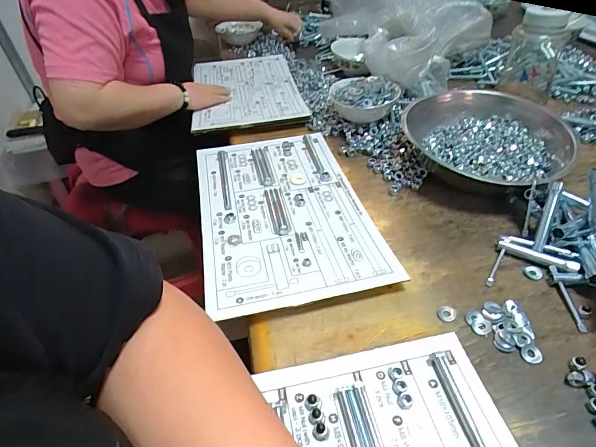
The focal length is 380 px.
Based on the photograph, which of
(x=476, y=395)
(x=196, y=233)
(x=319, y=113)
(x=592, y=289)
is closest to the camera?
(x=476, y=395)

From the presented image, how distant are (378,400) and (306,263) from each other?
183 millimetres

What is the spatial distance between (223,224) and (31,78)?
133.4 cm

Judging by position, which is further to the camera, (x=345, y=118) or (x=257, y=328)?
(x=345, y=118)

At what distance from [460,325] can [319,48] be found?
38.34 inches

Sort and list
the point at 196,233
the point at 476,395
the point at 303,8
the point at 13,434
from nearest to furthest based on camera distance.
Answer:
the point at 13,434, the point at 476,395, the point at 196,233, the point at 303,8

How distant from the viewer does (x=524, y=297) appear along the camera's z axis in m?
0.443

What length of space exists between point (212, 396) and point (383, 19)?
942mm

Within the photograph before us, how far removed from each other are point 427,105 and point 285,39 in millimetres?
645

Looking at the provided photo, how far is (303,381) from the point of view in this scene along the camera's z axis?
37.6 centimetres

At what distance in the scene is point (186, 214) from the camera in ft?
3.080

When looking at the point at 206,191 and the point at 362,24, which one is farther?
the point at 362,24

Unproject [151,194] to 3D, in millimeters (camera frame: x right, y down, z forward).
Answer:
(-350, -70, 907)

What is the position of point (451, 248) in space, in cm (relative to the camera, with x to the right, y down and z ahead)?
(20.5, 3.4, 50.4)

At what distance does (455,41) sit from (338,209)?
0.606 metres

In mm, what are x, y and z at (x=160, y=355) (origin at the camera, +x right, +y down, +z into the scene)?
(-94, 90, 260)

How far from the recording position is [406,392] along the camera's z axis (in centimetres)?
36.1

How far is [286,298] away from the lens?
439 mm

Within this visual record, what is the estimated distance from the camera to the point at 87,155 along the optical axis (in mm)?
852

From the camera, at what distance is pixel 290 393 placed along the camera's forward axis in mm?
368

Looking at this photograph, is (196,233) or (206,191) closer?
(206,191)

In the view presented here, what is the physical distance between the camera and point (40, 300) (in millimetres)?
193

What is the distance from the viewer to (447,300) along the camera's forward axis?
1.458 feet
